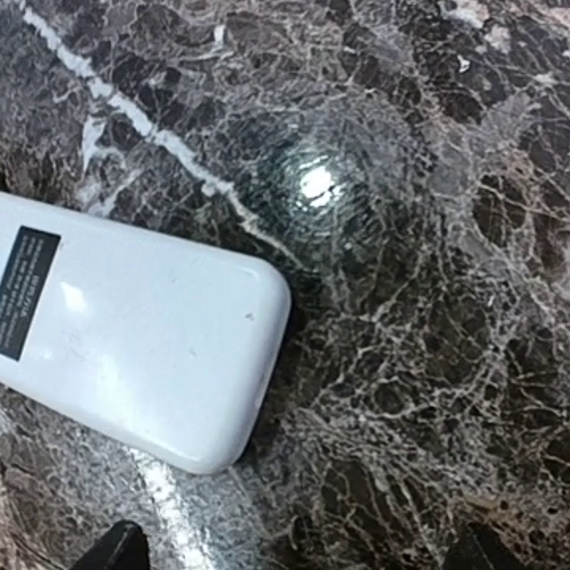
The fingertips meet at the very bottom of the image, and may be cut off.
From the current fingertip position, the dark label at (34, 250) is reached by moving 7.6cm left, 3.3cm up and 6.9cm forward.
